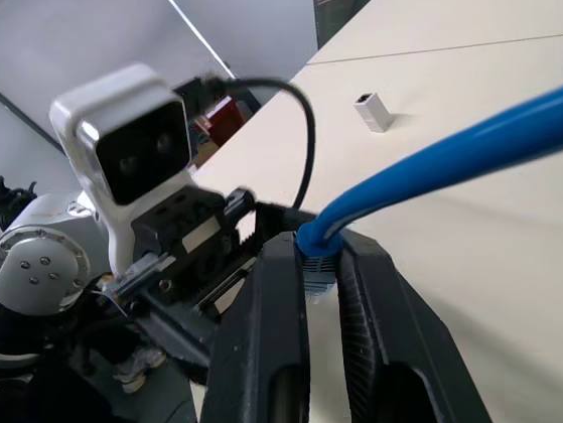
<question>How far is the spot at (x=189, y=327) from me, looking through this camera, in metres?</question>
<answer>The camera is 0.135 metres from the spot at (x=189, y=327).</answer>
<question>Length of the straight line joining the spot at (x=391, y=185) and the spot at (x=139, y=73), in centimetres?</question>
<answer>Just about 12.8 centimetres.</answer>
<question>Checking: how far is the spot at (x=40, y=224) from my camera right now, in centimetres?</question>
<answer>Around 21.3 centimetres.</answer>
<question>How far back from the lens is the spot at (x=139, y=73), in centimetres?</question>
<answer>15.3 centimetres, roughly.</answer>
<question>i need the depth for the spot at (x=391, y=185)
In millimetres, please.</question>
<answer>The depth is 61 millimetres.</answer>
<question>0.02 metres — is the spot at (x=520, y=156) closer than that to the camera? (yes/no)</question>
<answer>no</answer>
